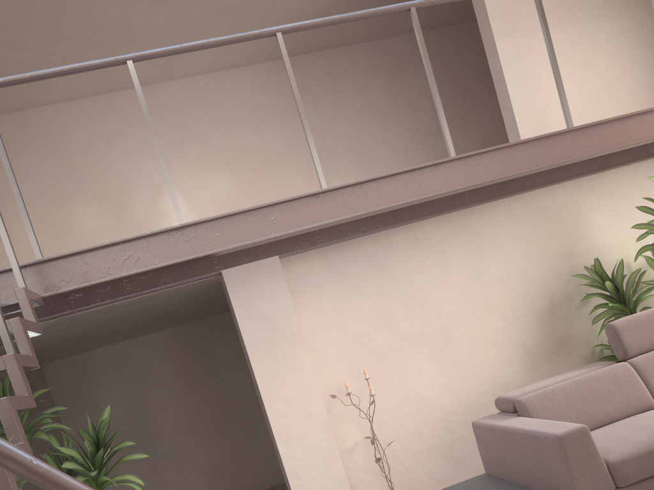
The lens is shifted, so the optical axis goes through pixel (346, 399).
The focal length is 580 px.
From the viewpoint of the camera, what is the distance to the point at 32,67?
482cm

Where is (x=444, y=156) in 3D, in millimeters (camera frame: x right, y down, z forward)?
(1060, -2641, 6288)

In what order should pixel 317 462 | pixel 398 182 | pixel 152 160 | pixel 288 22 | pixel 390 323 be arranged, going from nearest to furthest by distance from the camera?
pixel 398 182, pixel 317 462, pixel 390 323, pixel 288 22, pixel 152 160

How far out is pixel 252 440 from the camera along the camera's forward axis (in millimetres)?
6523

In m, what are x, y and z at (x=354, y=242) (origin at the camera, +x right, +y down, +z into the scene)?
(0.06, -1.15, 4.25)

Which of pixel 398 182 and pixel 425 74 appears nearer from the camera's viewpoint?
pixel 398 182

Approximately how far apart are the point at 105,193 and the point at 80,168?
1.03ft

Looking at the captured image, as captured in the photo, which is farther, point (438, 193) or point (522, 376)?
point (522, 376)

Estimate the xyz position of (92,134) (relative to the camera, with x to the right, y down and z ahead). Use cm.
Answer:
(-243, -253, 553)

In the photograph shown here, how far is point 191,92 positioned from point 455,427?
421 cm

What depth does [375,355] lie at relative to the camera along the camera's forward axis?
4.31 m

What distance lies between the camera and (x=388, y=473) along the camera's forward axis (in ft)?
13.8

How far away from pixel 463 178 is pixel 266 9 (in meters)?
2.77

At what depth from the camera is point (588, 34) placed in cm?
471

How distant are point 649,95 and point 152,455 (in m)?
5.81

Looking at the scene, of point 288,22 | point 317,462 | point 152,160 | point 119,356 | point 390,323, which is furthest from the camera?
point 119,356

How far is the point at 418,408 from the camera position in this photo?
440cm

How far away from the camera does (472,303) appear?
4465 millimetres

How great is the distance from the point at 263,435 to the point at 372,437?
258 centimetres

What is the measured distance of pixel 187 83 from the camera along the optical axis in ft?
18.7

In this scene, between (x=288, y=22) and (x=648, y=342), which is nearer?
(x=648, y=342)

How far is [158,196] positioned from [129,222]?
15.0 inches

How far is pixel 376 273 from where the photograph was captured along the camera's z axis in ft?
14.1
